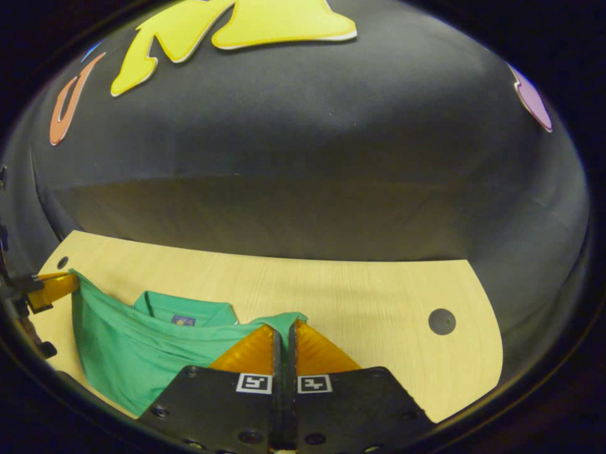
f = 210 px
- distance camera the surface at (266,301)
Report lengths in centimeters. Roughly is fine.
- approx. 26cm
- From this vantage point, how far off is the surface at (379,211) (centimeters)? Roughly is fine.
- approx. 25cm
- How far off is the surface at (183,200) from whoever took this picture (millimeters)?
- approx. 249mm
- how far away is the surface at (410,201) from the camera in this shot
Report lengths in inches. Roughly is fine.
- approx. 9in
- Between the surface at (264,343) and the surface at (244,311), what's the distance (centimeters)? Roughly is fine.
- approx. 17cm
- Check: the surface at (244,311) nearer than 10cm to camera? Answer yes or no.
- no
